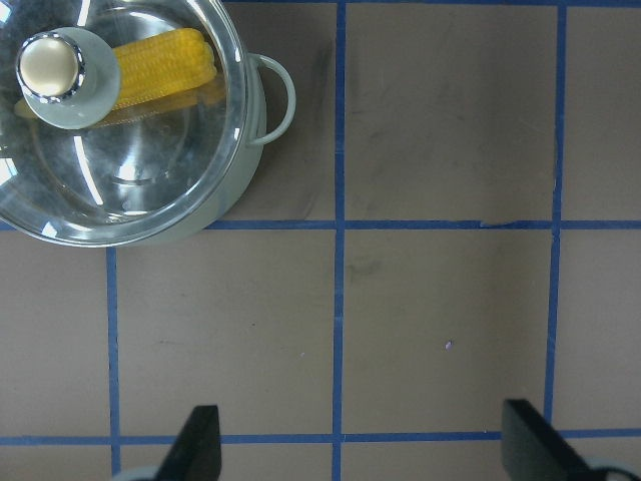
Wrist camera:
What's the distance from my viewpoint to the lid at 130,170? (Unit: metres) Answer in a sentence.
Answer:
The range from the camera to the lid at 130,170 is 0.393 metres.
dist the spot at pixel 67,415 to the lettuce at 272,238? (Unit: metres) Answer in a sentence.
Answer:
I can't tell, because I don't see any lettuce.
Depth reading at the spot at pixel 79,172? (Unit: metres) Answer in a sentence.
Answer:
From where the picture was taken, the spot at pixel 79,172 is about 0.389 metres away.
